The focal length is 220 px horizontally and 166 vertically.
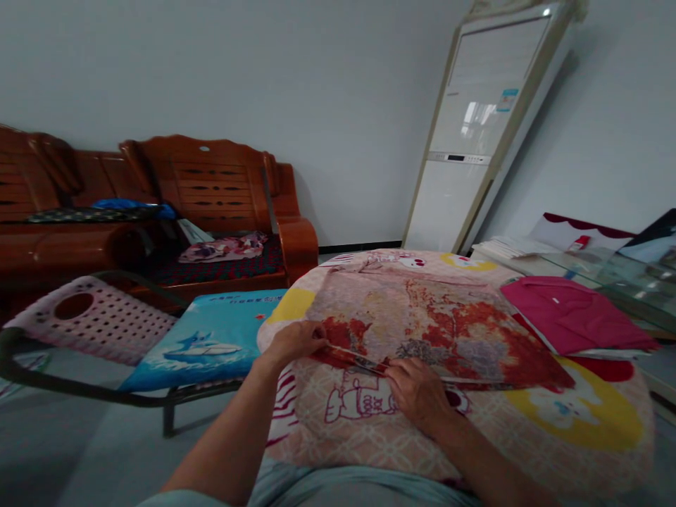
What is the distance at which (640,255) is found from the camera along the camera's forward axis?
788mm

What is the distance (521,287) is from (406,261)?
38.9 centimetres

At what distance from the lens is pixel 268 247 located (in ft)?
4.17

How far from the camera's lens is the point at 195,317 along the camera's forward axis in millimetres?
683

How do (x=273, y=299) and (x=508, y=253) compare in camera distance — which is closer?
(x=273, y=299)

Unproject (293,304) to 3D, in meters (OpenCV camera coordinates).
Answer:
(-0.110, 0.174, 0.586)

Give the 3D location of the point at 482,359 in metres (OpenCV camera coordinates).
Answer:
(0.294, 0.287, 0.398)

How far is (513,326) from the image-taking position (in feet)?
1.56

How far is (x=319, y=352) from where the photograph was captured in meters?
0.43

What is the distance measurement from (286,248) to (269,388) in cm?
74.5

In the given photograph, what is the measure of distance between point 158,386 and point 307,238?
0.72 m

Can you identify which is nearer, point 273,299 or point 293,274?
point 273,299

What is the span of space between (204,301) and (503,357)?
84.4 cm

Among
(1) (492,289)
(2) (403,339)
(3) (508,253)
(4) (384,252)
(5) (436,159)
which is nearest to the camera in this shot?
(2) (403,339)

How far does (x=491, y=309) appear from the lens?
0.54 metres

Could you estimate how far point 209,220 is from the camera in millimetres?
1347

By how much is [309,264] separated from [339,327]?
23.43 inches

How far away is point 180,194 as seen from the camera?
1283 mm

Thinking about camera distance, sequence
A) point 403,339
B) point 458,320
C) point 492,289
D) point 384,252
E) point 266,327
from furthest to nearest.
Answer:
point 384,252 → point 492,289 → point 266,327 → point 458,320 → point 403,339

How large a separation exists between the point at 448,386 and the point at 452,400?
2.5 cm

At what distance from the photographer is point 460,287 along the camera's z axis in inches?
25.31

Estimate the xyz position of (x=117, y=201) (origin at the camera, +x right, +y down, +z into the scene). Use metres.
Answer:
(-0.988, -0.312, 1.226)
